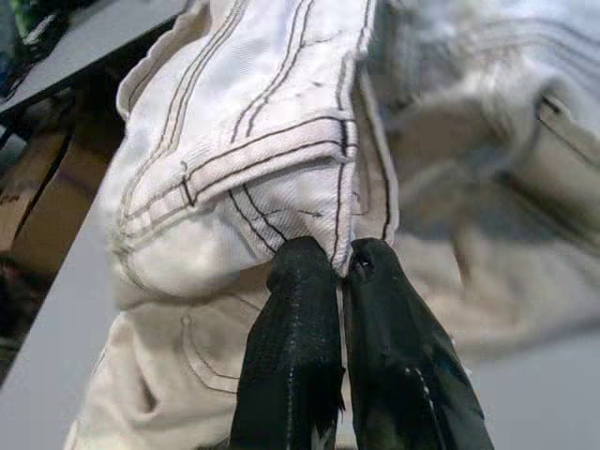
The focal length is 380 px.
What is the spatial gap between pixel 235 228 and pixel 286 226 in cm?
1.7

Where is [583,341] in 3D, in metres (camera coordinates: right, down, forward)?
(0.127, 0.048, 0.169)

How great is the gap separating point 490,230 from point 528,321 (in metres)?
0.046

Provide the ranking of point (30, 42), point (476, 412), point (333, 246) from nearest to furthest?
point (476, 412), point (333, 246), point (30, 42)

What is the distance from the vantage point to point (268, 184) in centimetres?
9.8

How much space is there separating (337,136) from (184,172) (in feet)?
0.170

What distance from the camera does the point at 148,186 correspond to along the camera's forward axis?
134 millimetres

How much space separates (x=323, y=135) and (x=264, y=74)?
6.7 cm

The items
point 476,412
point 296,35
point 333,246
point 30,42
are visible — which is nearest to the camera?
point 476,412

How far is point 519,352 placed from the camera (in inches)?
7.01

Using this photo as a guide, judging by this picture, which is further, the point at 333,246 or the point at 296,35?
the point at 296,35

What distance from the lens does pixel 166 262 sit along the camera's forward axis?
0.425ft

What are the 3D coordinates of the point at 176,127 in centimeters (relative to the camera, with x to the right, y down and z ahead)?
(-5.0, -4.2, 15.5)

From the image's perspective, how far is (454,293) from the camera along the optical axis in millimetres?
192

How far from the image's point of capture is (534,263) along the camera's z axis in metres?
0.180

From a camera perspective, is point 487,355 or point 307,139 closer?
point 307,139

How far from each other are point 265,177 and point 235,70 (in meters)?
0.085

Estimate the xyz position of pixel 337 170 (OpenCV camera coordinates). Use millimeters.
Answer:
(9, -15, 90)

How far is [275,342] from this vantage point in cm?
6.3

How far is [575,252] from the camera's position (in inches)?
6.96

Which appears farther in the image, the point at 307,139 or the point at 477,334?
the point at 477,334

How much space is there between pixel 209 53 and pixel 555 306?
0.202 metres

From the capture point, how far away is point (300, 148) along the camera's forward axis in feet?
0.303
